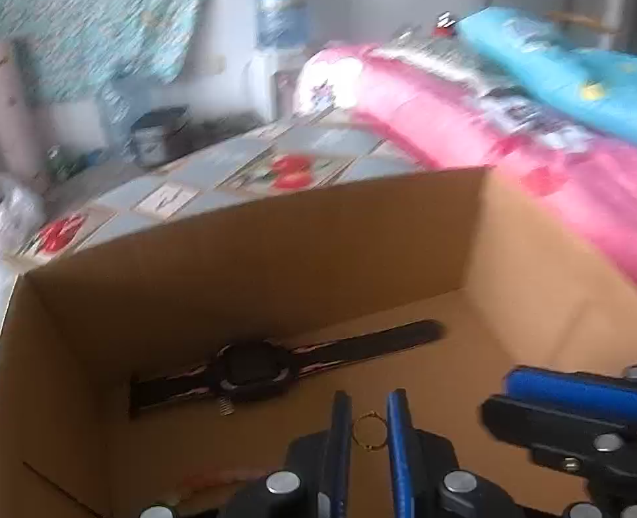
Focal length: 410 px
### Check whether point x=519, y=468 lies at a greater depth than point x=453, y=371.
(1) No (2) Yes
(1) No

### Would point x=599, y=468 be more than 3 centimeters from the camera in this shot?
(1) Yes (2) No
(1) Yes

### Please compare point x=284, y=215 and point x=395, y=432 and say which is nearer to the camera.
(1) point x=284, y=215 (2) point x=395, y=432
(2) point x=395, y=432

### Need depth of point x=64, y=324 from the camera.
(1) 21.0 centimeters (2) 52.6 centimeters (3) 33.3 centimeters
(1) 21.0 centimeters

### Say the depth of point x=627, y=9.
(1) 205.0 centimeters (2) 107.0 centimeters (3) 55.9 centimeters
(1) 205.0 centimeters

